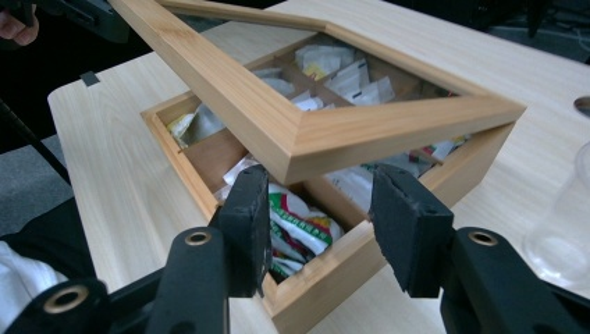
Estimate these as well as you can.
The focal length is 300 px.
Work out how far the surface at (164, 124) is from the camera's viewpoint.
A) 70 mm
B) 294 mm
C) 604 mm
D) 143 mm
B
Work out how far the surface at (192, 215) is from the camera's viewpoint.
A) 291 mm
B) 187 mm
A
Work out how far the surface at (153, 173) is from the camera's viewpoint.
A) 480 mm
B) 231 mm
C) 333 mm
C
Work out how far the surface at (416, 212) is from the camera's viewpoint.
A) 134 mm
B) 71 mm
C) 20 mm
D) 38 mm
B
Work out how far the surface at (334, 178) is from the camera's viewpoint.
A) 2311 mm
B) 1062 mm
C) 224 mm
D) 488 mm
C
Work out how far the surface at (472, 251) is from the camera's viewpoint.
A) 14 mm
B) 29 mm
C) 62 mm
C
